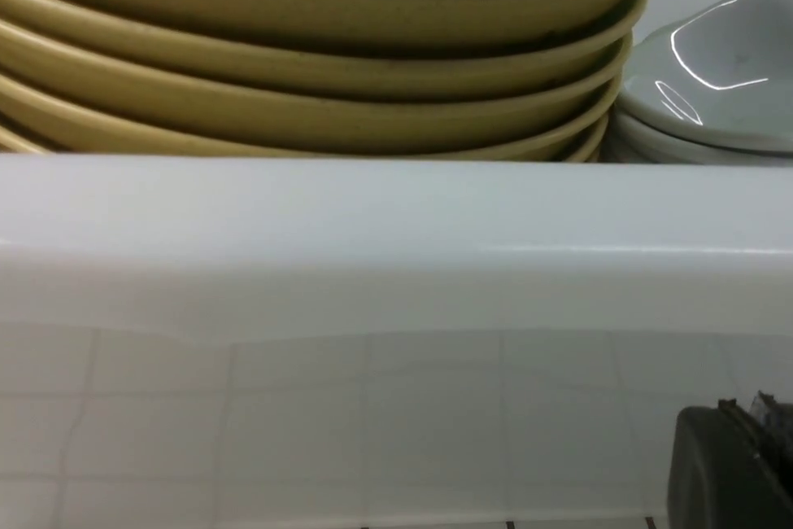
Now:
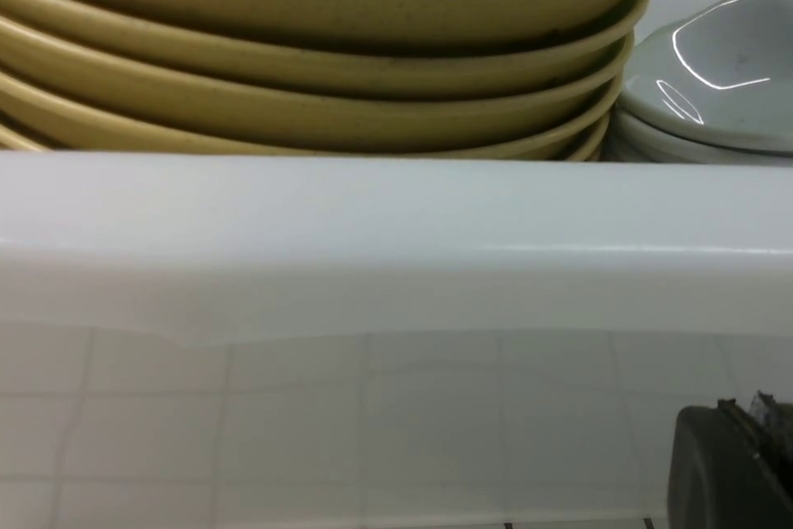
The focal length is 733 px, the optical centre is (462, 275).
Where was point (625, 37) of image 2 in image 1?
[623, 38]
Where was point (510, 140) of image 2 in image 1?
[509, 141]
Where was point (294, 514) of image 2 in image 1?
[295, 513]
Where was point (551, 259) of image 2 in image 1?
[548, 260]
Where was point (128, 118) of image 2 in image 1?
[128, 120]
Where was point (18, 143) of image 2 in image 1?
[20, 146]
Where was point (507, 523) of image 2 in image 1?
[508, 522]
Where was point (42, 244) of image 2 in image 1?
[43, 247]
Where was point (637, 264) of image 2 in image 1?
[634, 265]
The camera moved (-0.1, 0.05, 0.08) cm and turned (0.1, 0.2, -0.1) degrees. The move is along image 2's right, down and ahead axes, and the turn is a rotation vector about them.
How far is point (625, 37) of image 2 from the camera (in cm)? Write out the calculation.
Match in image 1: (623, 38)
Lens distortion: small
With the camera's turn undone = (623, 38) rotated by (-0.1, -0.2, 0.1) degrees = (621, 40)
Parallax in x = 621 - 625 = -4 px, too small to triangulate
Depth by eye ≈ 23.1 cm
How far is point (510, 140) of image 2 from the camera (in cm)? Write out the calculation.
Match in image 1: (509, 141)
Lens distortion: small
With the camera's turn undone = (509, 141) rotated by (-0.1, -0.2, 0.1) degrees = (507, 142)
Parallax in x = 507 - 510 = -3 px, too small to triangulate
Depth by eye ≈ 22.2 cm
